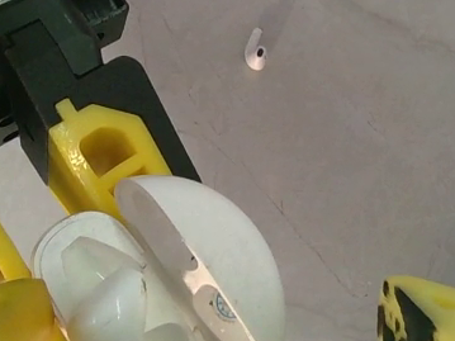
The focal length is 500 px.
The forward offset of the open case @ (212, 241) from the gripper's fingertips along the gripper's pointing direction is 5 mm.
